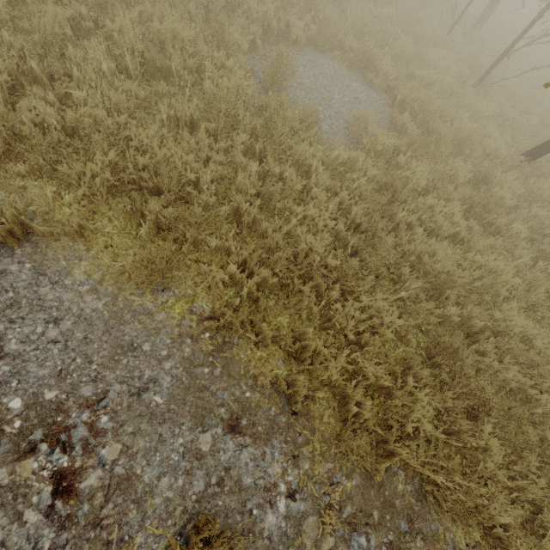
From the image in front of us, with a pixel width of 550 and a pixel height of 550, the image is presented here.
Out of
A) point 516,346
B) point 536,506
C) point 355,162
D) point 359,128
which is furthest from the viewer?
point 359,128

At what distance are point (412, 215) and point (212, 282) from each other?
3.42m

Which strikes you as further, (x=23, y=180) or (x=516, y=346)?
(x=516, y=346)

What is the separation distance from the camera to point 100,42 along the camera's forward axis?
4402 mm

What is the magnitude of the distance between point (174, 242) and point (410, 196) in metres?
3.92

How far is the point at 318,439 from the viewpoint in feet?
9.00

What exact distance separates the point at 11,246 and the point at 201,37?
4.48 meters

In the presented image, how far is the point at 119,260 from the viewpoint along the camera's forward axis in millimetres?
2814

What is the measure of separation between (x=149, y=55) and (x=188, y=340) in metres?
4.10

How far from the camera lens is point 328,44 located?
668 cm

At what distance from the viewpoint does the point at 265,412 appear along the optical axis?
2701 mm

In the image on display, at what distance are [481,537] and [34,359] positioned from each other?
4612 mm

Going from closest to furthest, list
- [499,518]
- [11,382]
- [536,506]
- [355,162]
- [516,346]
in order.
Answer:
[11,382] → [499,518] → [536,506] → [516,346] → [355,162]

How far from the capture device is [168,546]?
6.77 ft

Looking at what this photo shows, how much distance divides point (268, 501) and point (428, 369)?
224cm

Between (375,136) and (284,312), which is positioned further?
(375,136)

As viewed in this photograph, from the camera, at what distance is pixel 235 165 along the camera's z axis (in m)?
4.11

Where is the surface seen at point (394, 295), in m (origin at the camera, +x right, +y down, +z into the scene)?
(1.67, 0.28, 3.83)

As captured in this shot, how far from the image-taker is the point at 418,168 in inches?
182

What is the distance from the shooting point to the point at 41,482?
2.01 metres

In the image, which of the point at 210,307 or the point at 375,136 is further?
the point at 375,136

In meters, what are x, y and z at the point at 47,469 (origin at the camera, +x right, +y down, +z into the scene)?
(-1.69, 1.45, 2.05)

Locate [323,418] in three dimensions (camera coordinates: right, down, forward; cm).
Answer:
(50, 148, 285)
